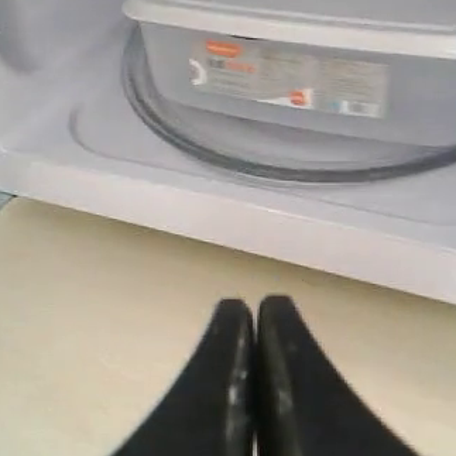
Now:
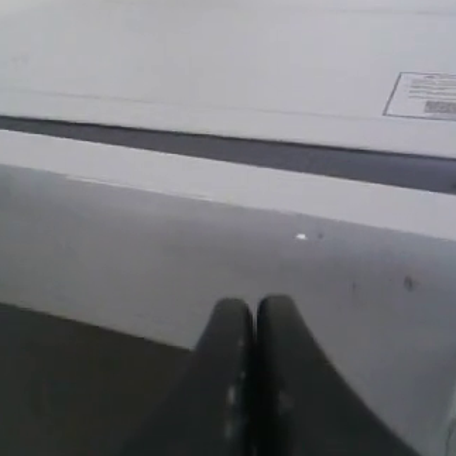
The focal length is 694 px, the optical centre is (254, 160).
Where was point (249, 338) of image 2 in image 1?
on the gripper
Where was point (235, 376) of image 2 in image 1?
on the gripper
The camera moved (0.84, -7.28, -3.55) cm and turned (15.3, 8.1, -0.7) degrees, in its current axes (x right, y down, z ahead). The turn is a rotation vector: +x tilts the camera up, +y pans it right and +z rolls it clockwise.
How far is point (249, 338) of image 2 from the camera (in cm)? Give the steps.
In image 1: it moves with the camera, so can't triangulate
Estimated depth ≈ 10.0 cm
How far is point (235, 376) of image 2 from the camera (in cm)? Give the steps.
In image 1: it moves with the camera, so can't triangulate
Estimated depth ≈ 8.9 cm
